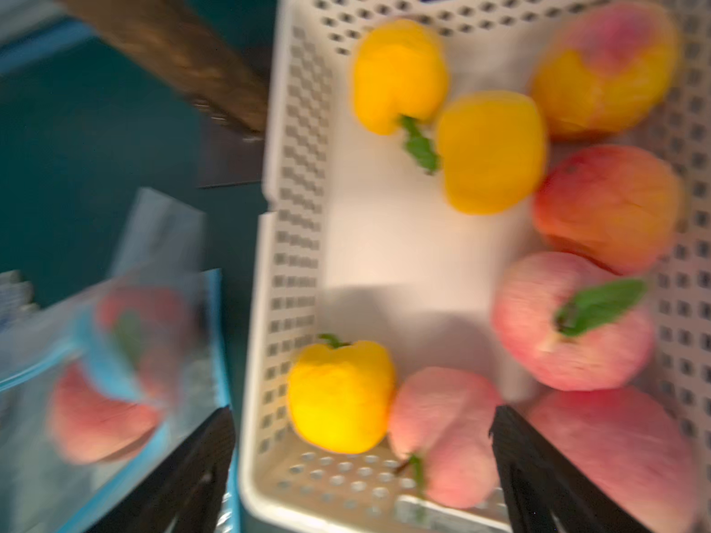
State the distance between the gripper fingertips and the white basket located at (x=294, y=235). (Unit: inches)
6.3 in
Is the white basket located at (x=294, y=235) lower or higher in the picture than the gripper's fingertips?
higher
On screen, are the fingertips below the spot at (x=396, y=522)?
no
